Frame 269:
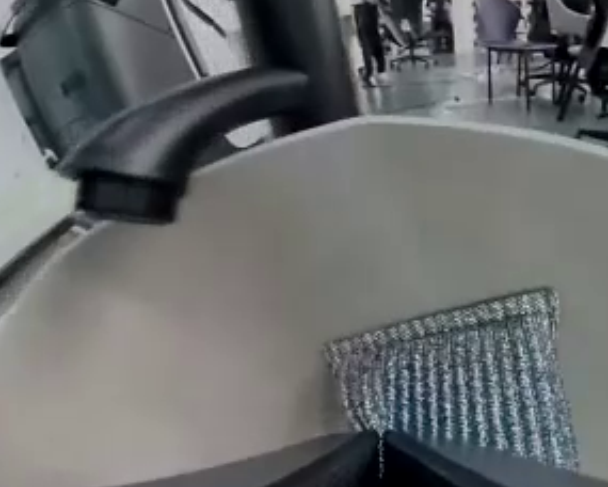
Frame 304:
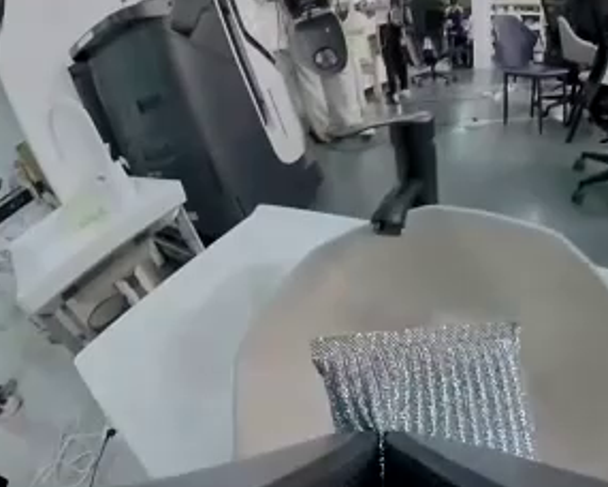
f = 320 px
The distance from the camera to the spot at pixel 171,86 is 1.08 m.
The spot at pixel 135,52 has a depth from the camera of 1.03 m.
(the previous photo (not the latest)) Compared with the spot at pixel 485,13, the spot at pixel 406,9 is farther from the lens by 1.55 m.
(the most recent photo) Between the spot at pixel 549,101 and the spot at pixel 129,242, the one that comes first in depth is the spot at pixel 129,242.
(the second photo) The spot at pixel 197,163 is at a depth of 1.22 m.
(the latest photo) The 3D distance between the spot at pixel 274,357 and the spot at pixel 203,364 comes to 0.13 m.
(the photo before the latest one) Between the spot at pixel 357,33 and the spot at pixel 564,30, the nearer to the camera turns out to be the spot at pixel 564,30.
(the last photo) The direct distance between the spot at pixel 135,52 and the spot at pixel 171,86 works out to 0.19 m.
